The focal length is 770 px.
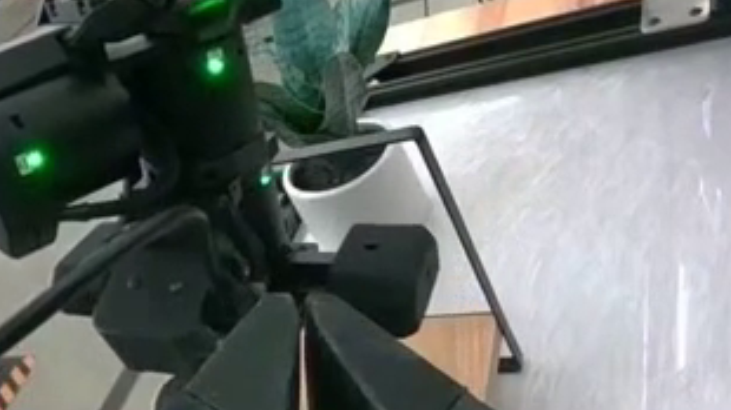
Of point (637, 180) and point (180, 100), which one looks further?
point (637, 180)

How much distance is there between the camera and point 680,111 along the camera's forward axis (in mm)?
613

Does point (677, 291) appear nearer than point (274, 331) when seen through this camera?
No

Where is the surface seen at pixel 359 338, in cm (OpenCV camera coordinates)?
(-0.1, 1.5, 9.0)

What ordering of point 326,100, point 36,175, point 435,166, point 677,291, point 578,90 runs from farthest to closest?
point 578,90, point 326,100, point 677,291, point 435,166, point 36,175

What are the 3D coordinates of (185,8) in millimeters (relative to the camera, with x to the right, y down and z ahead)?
(-68, -75, 281)

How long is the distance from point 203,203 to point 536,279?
293 mm

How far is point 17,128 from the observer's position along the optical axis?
0.826ft

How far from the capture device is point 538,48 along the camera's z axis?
742mm

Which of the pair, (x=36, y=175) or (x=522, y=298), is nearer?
(x=36, y=175)

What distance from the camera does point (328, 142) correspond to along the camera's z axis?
56.7cm

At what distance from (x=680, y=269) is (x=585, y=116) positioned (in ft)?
0.627

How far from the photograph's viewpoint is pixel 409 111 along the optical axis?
0.770 m

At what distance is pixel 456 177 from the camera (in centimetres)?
65.8

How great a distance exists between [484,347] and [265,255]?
0.534ft

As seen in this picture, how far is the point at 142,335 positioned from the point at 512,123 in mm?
469

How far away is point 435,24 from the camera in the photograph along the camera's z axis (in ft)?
2.880

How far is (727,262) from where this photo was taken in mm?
492

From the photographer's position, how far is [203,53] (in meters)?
0.294

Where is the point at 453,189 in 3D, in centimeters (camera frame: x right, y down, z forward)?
(6.9, -1.3, 64.9)

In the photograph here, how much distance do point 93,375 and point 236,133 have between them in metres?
2.027

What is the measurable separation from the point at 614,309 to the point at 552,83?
0.274 meters

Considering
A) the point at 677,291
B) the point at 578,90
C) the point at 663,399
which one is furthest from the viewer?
the point at 578,90
